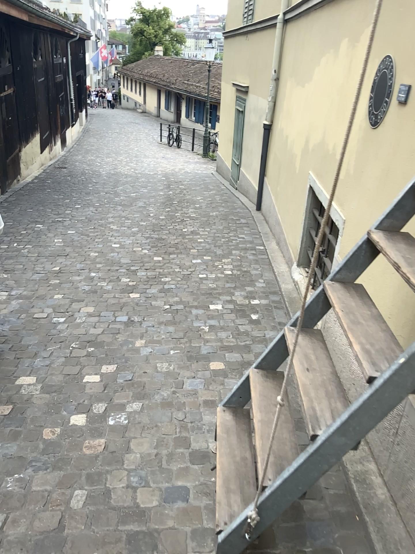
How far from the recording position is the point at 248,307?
3.65m

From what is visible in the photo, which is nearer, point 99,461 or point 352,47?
point 99,461

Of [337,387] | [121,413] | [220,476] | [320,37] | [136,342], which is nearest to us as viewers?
[337,387]

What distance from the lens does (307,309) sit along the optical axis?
69.7 inches

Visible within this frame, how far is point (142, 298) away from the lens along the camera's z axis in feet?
12.4

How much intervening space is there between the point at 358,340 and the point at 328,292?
0.26 m

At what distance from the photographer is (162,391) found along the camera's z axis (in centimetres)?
248

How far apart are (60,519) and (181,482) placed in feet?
1.54

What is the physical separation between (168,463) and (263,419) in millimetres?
552

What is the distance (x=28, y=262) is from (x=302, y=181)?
9.34 ft

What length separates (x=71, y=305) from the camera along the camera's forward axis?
143 inches

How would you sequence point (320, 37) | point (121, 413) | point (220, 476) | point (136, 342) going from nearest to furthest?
point (220, 476)
point (121, 413)
point (136, 342)
point (320, 37)

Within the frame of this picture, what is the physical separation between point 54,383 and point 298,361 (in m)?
1.56

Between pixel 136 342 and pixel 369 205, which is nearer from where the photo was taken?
pixel 369 205

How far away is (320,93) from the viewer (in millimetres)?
3824

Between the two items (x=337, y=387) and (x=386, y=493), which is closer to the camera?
(x=337, y=387)

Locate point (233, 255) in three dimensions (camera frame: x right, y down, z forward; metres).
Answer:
(0.29, -0.17, 4.90)

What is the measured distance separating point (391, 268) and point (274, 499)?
109cm

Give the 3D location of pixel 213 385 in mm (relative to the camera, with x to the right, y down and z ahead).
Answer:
(41, 636, 2561)

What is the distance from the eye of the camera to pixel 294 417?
4.75 ft

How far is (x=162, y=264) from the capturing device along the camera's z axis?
15.1 feet

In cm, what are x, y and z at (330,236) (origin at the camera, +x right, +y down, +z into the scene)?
(97, -27, 360)

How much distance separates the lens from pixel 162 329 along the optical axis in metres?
3.24
